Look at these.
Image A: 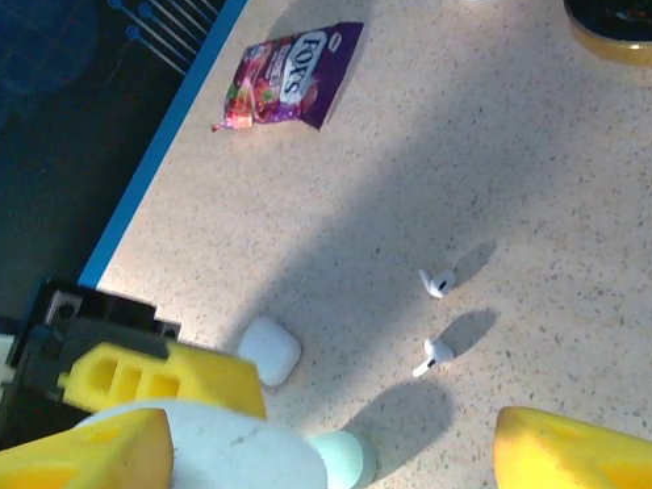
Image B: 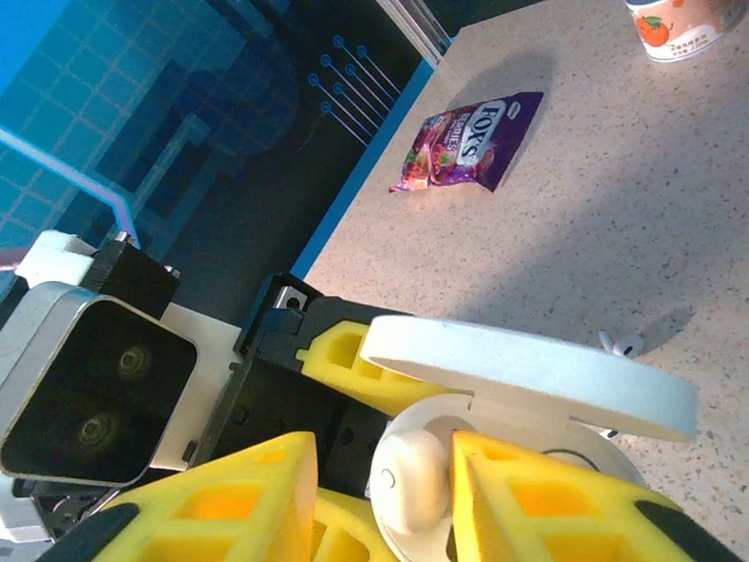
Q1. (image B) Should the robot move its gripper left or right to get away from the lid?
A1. Left

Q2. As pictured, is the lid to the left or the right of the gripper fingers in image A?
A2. Left

